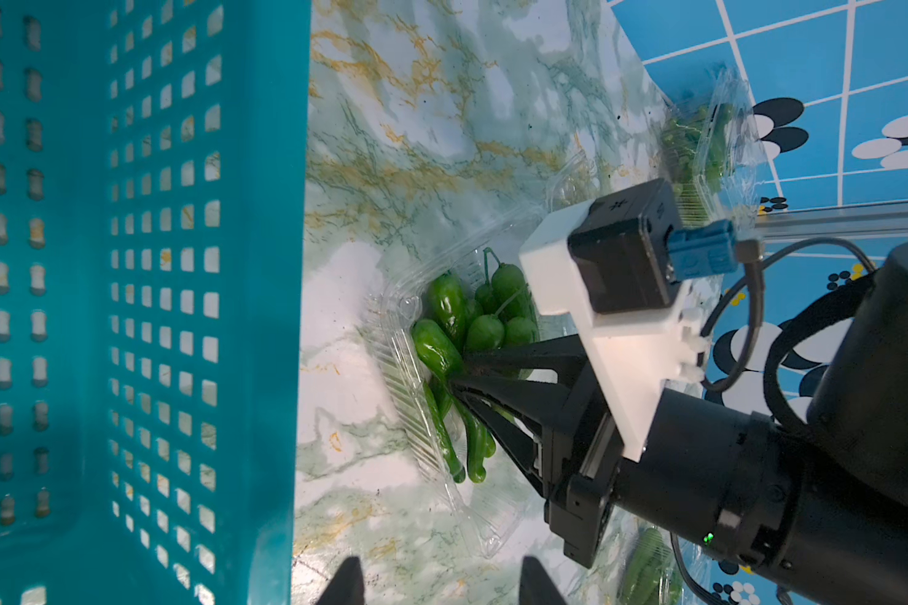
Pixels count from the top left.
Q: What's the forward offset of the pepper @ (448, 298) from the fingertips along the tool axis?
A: The pepper @ (448, 298) is 7.1 in ahead.
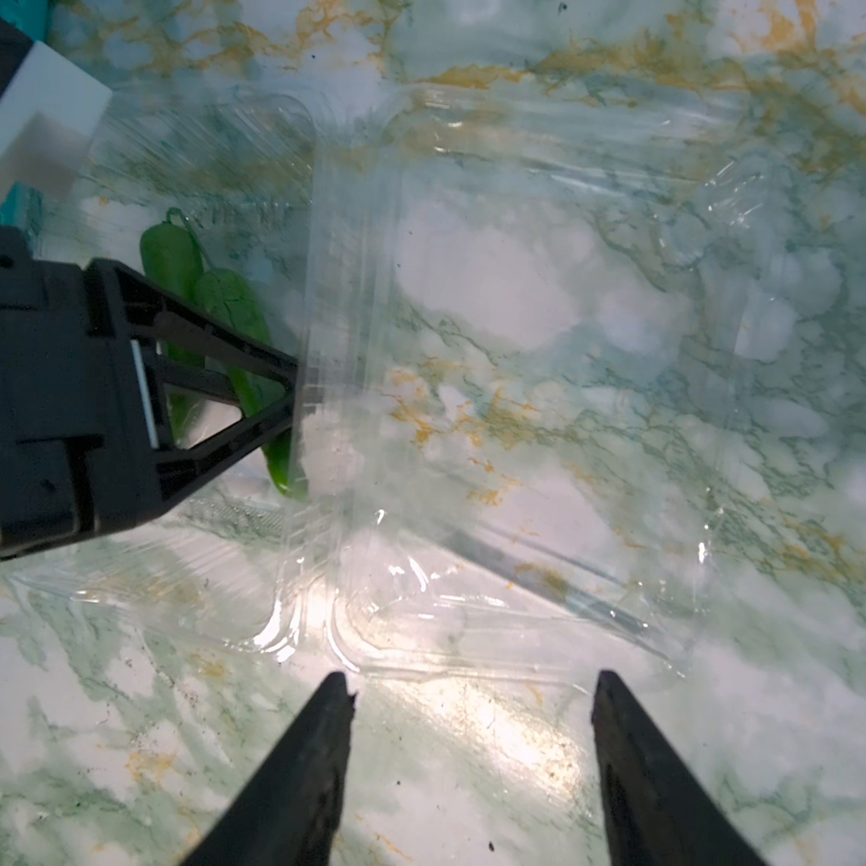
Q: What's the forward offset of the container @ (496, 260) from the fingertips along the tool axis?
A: The container @ (496, 260) is 5.1 in ahead.
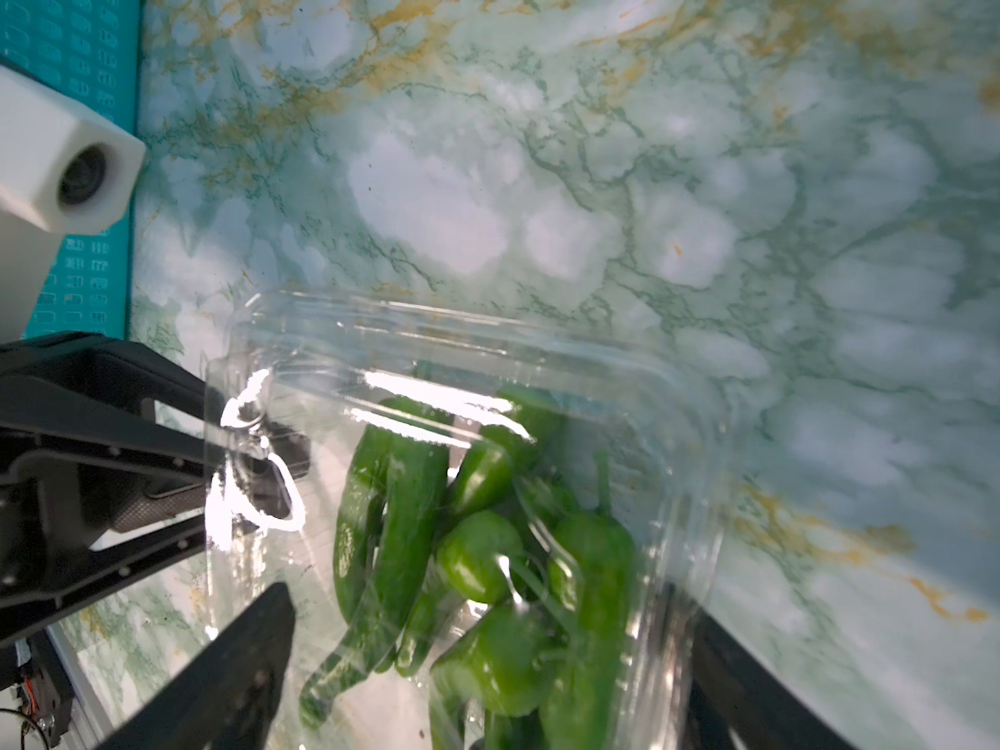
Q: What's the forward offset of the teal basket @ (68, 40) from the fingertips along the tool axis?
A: The teal basket @ (68, 40) is 8.8 in ahead.
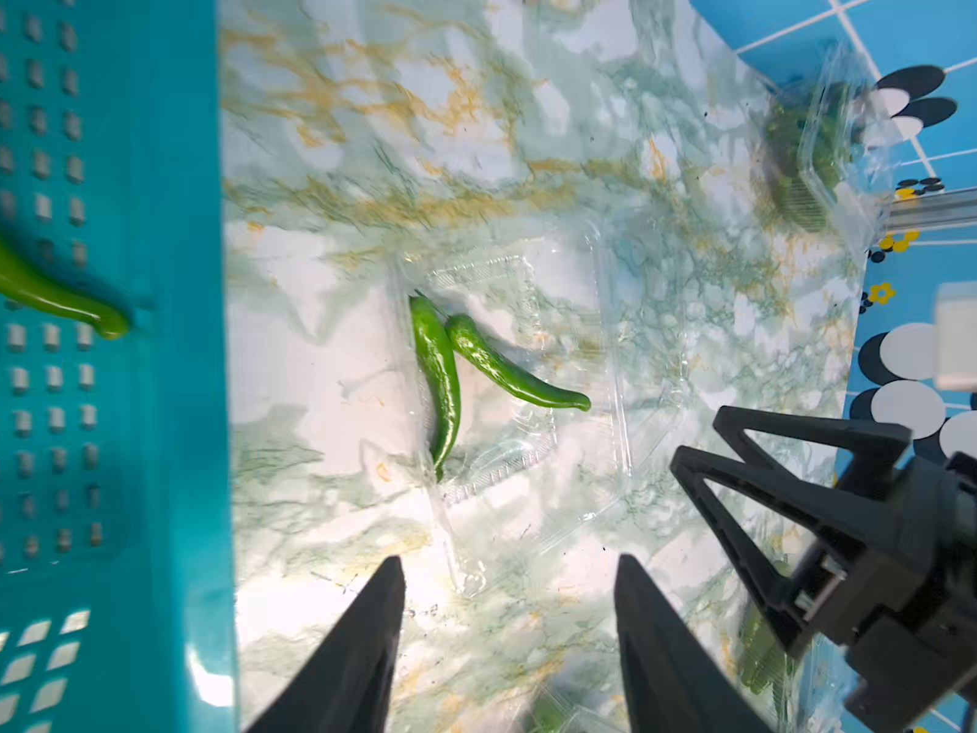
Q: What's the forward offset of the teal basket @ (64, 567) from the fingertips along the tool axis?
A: The teal basket @ (64, 567) is 2.0 in ahead.
